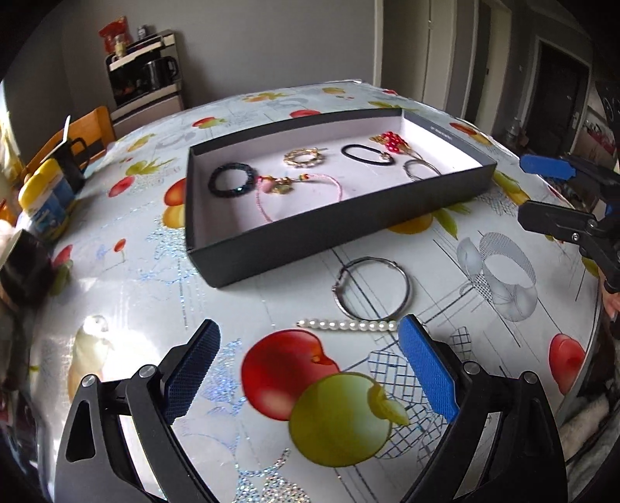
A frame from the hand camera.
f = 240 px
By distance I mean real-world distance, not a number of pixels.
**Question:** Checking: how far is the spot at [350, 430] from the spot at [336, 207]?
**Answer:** 12.4 cm

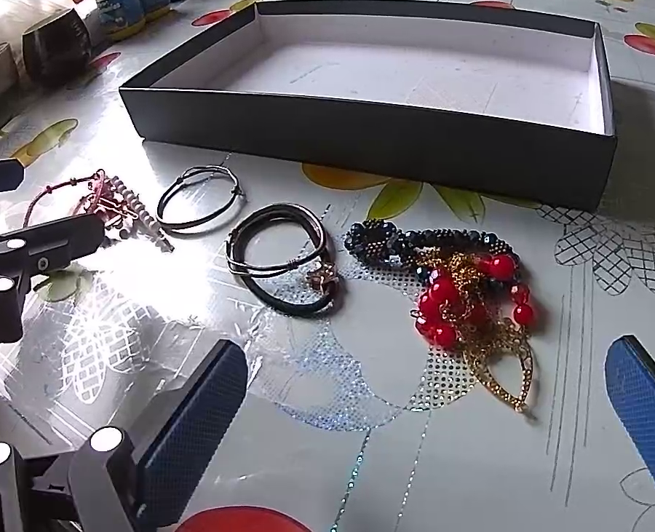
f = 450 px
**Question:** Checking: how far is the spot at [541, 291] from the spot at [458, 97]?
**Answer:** 15.0 cm

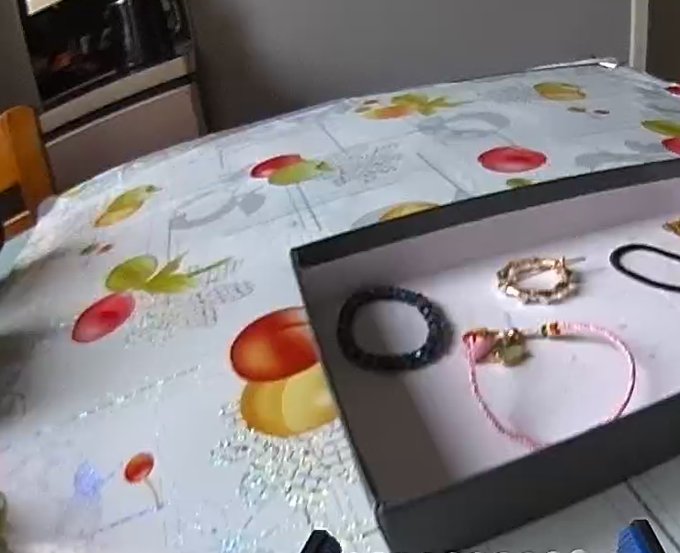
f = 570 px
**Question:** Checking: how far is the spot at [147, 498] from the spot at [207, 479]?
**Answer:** 3.0 cm

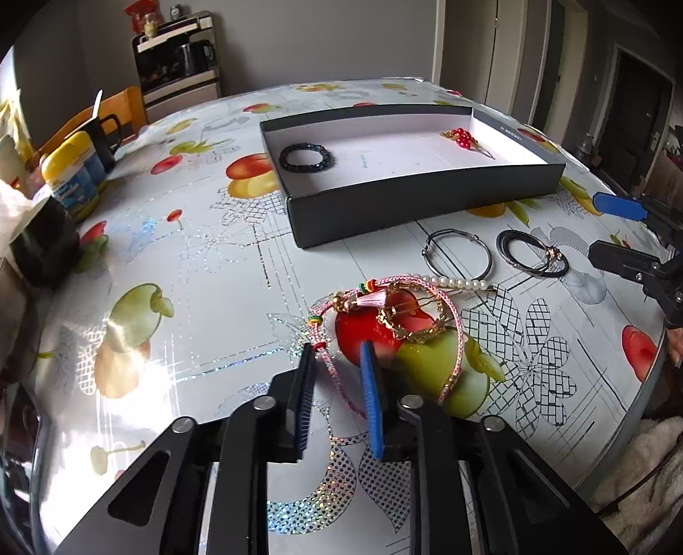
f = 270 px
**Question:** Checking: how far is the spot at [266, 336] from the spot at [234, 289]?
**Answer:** 4.0 cm

